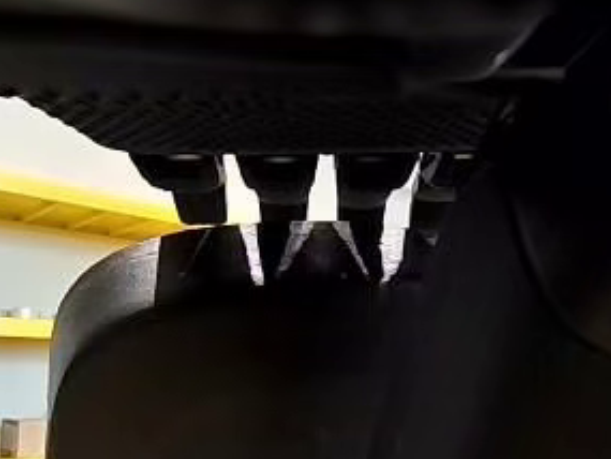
Query: how far is it point (179, 357) to point (399, 445)
Measure in centimetres. No need to be exact. Return JSON.
Result: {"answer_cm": 4}
Query: how far is it point (530, 361) to point (466, 425)
Measure in centimetres. No need to be exact. Return JSON.
Result: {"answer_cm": 1}
Query: how far is it point (371, 159) to point (234, 247)
Measure in centimetres. No need to be exact. Return JSON.
Result: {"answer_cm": 4}
Query: Would you say point (466, 425) or point (234, 247) is farther from the camera? Return JSON.
Result: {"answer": "point (234, 247)"}
Query: In this picture, how far from the camera is point (399, 445)? Measure in centimetres. No need to be exact. Return JSON.
Result: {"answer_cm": 8}
Query: What distance is point (179, 357) from the camera at? Measure in centimetres. No need to be exact. Return JSON.
Result: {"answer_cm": 10}
Query: Given point (530, 361) and point (371, 159), return the one farther from the camera. Return JSON.
Result: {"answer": "point (371, 159)"}
